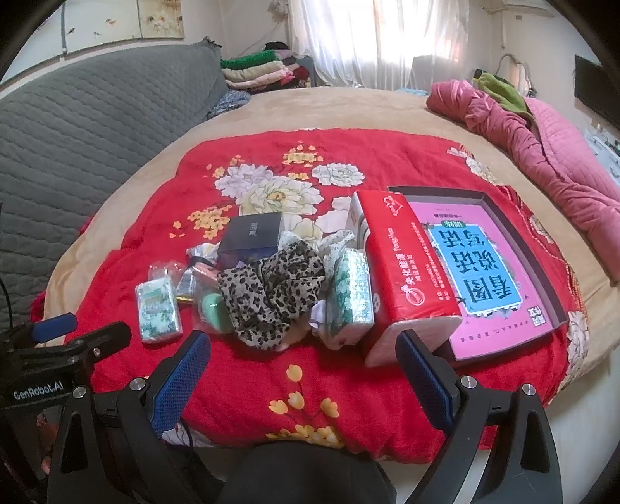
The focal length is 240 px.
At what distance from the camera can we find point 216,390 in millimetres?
205

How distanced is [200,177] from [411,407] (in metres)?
0.617

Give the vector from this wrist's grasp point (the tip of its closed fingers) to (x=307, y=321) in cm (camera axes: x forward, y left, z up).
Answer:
(9.0, 0.0, -1.6)

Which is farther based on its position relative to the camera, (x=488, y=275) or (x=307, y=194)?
(x=307, y=194)

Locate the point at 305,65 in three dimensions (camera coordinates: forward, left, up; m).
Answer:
(1.904, -0.006, 2.132)

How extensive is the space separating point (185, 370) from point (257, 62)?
2074 millimetres

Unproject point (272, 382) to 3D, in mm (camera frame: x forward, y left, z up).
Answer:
(209, 31, -112)

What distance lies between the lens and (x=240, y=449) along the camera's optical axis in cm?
19.3

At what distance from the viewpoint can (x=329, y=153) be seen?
54.1cm

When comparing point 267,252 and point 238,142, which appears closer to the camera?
point 267,252

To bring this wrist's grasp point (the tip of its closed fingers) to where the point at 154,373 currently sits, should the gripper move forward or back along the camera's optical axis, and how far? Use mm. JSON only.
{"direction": "back", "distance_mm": 57}

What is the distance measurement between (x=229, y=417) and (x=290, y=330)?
10.9cm

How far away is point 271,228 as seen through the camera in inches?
11.21

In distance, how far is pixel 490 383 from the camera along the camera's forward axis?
17.7 cm

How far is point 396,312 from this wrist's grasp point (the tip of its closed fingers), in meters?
0.074

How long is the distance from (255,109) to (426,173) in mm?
991

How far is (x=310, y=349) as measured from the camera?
22.9 cm

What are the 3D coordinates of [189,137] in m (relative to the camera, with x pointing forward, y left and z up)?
(0.840, 0.500, 0.553)

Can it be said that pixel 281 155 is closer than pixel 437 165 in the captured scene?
No

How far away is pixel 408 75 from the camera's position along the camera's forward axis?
6.375 ft

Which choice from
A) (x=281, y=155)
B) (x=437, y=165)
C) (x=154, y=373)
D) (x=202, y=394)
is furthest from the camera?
(x=281, y=155)

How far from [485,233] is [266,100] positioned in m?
1.435

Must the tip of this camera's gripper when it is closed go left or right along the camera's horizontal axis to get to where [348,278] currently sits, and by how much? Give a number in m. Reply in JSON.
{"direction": "right", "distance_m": 0.035}

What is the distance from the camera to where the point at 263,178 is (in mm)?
491

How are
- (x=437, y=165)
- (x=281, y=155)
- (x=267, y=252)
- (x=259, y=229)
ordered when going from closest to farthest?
(x=267, y=252)
(x=259, y=229)
(x=437, y=165)
(x=281, y=155)

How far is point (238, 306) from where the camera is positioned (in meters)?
0.220

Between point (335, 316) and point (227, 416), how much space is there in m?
0.146
